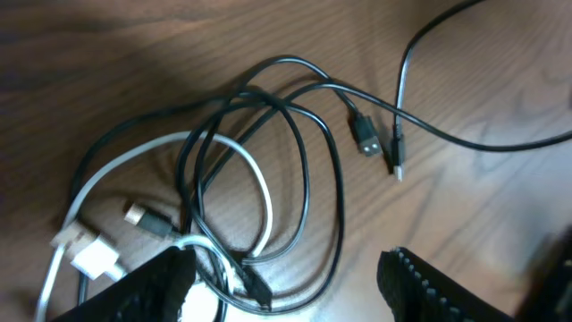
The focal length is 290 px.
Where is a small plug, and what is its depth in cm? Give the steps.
Position in the image: (364, 131)
Edges: (357, 115), (374, 155)
Apparent size = √((374 - 357)² + (155 - 115)²) = 43 px
Actual size ≈ 3.1 cm
Distance = focal length × actual size / apparent size = 290 × 3.1 / 43 = 20.9 cm
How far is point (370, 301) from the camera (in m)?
0.217
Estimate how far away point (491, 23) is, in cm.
29.4
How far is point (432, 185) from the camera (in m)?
0.250
